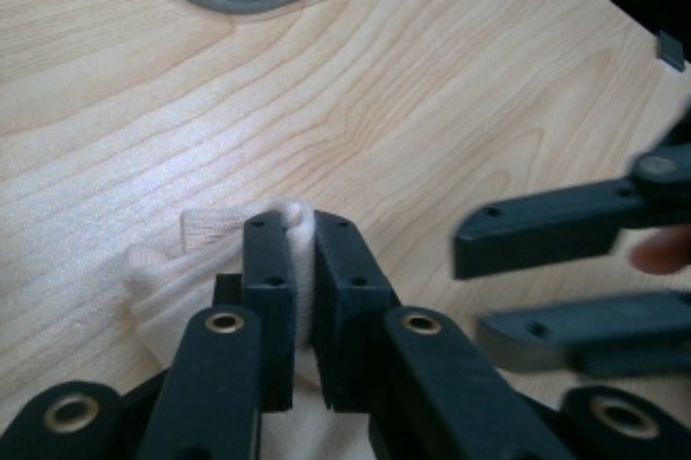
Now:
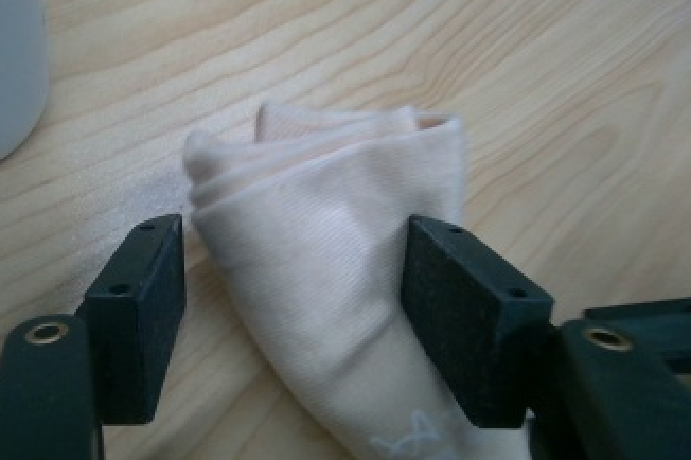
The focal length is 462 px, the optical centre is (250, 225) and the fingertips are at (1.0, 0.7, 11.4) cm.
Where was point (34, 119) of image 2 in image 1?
out of view
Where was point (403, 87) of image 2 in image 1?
[327, 139]
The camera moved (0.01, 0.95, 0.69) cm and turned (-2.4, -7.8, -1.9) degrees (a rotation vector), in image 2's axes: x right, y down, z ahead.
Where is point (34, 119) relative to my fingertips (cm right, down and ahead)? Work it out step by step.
In image 1: out of view, so can't triangulate
Depth by eye ≈ 11.4 cm
Right of the camera = (x - centre x) * depth / focal length = (34 - 250) * 11.4 / 462 = -5.3 cm
Down from the camera = (y - centre y) * depth / focal length = (119 - 225) * 11.4 / 462 = -2.6 cm
From the fingertips = (right, down, depth) - fingertips = (-5.3, -2.6, 11.4) - (1.0, 0.7, 11.4) = (-6.3, -3.3, 0.0) cm
Is that point where the fingertips would close? no
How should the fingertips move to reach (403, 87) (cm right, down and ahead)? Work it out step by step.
In image 1: (327, 139)
Lens distortion: small
Without the rotation = (327, 139) rotated by (2.4, 7.8, 1.9) degrees = (398, 119)
Parallax in y = 119 - 87 = 32 px
Pixels from centre = 119 - 225 = -106 px
Depth = (focal length * move down - pixels from centre * move ahead) / parallax = (462 * 0.95 - (-106) * 0.69) / 32 = (438.9 - (-73.14)) / 32 = 512.04 / 32 = 16.0 cm
Right of the camera = (x - centre x) * depth / focal length = (403 - 250) * 16.0 / 462 = 5.3 cm
Down from the camera = (y - centre y) * depth / focal length = (87 - 225) * 16.0 / 462 = -4.8 cm
From the fingertips = (right, down, depth) - fingertips = (5.3, -4.8, 16.0) - (1.0, 0.7, 11.4) = (4.3, -5.5, 4.6) cm
Is that point where the fingertips would close? no
